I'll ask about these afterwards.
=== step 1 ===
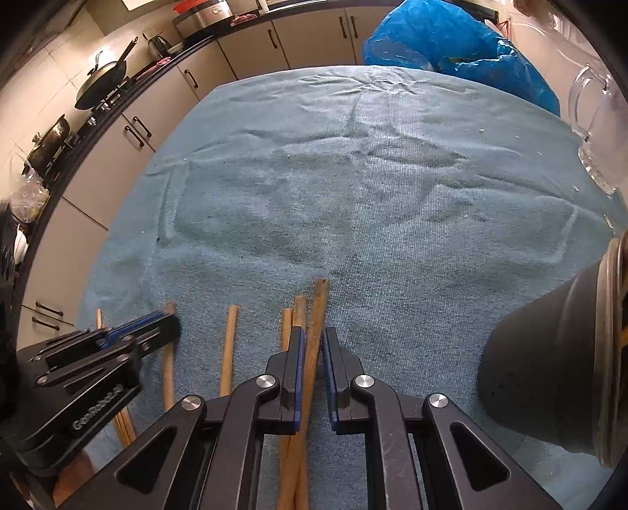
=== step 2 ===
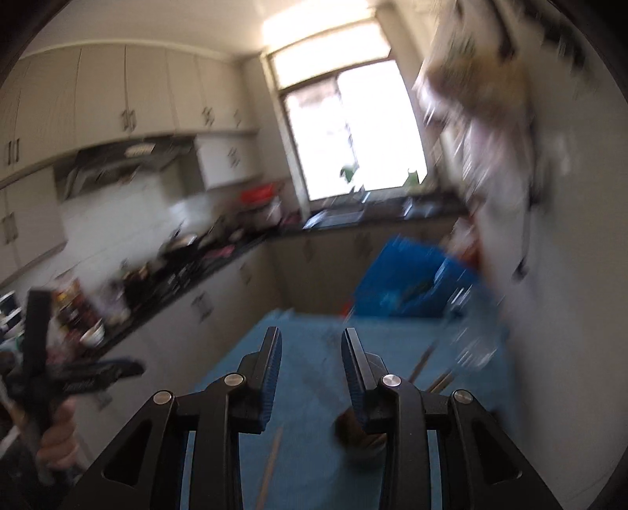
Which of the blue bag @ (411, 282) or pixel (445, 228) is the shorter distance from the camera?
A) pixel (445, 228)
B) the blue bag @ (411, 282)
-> B) the blue bag @ (411, 282)
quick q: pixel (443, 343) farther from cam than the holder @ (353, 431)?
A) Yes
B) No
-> A) Yes
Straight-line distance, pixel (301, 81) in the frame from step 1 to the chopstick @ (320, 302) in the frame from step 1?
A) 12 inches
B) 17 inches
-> A) 12 inches
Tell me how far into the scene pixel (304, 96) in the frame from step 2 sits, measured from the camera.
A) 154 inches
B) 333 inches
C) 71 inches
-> C) 71 inches
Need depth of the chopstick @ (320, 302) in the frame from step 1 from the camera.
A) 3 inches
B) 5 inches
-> B) 5 inches
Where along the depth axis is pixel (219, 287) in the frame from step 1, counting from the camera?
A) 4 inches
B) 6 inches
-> B) 6 inches
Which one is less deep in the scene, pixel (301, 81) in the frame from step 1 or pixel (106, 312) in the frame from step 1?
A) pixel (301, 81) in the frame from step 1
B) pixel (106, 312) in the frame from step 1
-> B) pixel (106, 312) in the frame from step 1
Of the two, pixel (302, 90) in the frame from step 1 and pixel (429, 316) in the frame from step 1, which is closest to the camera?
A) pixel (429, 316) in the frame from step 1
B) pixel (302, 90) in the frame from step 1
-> A) pixel (429, 316) in the frame from step 1
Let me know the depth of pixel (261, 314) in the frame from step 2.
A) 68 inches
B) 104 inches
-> A) 68 inches
